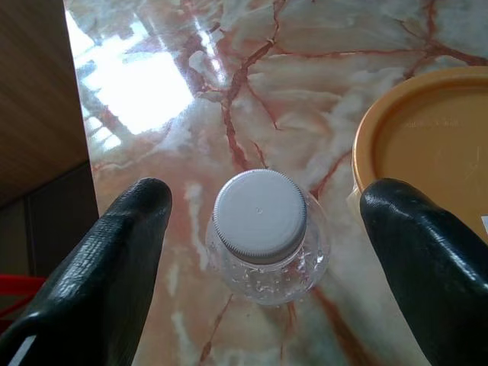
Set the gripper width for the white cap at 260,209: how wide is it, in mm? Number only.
27
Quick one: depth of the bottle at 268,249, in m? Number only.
0.085
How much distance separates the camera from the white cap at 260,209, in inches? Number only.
3.6
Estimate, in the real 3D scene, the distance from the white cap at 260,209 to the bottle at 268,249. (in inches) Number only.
0.5
